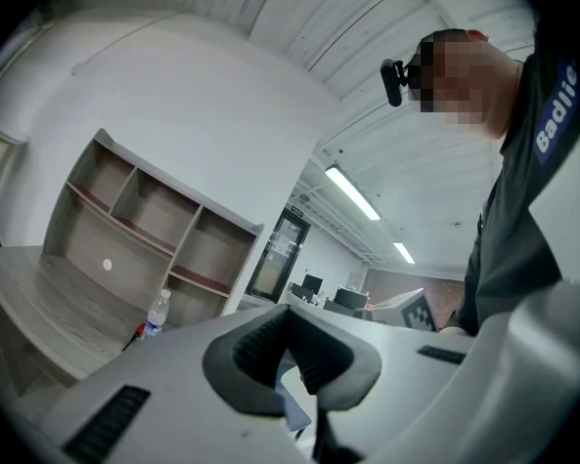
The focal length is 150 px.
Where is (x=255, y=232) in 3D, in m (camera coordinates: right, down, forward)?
(-0.137, 0.004, 0.582)

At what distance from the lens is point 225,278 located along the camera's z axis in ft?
2.057

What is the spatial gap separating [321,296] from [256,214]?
2.670 m

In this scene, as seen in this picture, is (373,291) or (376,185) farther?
(373,291)

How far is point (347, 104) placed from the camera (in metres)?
1.213

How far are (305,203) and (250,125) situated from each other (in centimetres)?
289.6

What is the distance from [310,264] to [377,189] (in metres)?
2.625

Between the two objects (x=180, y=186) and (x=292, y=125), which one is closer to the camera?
(x=180, y=186)

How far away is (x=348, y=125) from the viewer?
4.758 ft

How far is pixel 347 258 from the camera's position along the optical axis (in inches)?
187.65

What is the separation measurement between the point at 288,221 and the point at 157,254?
3.394m

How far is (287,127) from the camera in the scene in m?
0.833

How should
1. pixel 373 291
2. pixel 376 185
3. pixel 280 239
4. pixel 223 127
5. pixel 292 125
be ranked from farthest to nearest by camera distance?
pixel 373 291 → pixel 280 239 → pixel 376 185 → pixel 292 125 → pixel 223 127

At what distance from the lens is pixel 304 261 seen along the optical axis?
13.058 feet

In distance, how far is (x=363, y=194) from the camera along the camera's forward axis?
1.865 metres

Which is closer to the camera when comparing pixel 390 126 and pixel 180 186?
pixel 180 186

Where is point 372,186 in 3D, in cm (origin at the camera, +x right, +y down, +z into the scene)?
(133.2, -75.1, 217.7)

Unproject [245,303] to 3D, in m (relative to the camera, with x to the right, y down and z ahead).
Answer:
(-0.951, 1.551, 2.927)

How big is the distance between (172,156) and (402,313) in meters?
0.889

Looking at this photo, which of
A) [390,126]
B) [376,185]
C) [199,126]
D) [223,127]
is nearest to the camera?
[199,126]

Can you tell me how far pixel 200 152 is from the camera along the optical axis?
1.947 feet

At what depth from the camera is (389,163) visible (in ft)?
5.408

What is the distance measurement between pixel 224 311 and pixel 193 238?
33.0 cm
